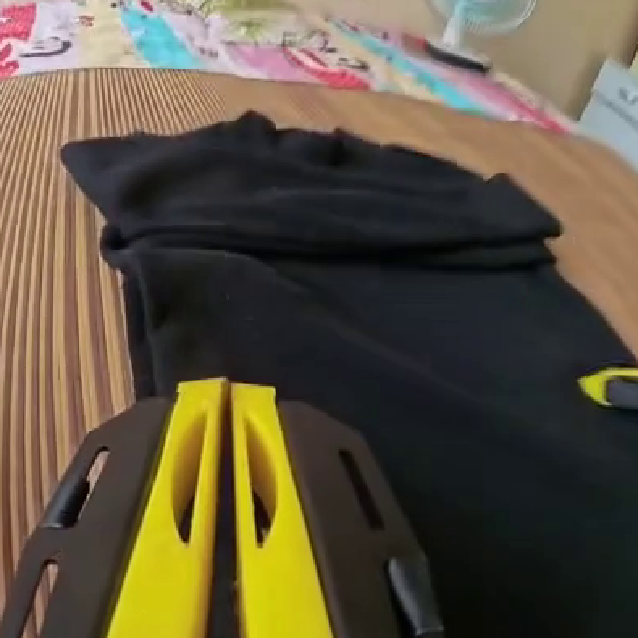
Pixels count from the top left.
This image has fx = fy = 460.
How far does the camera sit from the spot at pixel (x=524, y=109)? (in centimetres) 121.5 cm
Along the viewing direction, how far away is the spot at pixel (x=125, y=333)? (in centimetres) 28.1 cm
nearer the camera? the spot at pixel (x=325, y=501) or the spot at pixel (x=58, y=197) The spot at pixel (x=325, y=501)
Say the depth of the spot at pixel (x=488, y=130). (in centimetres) 92.6 cm
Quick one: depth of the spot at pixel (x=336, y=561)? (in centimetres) 7.3 cm
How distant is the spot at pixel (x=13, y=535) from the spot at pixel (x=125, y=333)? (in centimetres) 14.7 cm
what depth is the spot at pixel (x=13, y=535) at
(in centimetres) 17.3 cm
